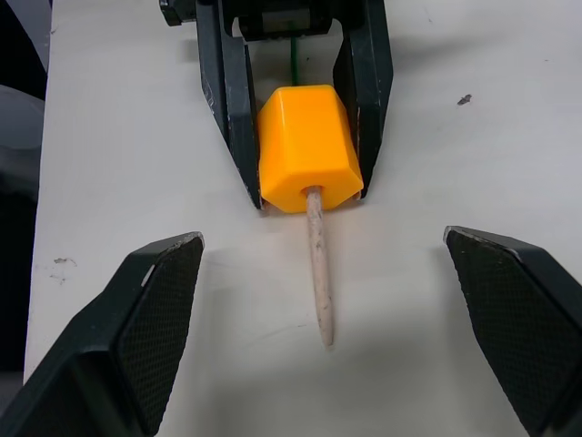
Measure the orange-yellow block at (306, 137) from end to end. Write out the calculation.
Actual span ≈ 3.1 cm
Edge pixels: (301, 85), (311, 187)
Span in the image = √((311 − 301)² + (187 − 85)²) = 102 px
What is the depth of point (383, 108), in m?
0.11
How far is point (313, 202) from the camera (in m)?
0.10
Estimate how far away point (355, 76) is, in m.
0.10
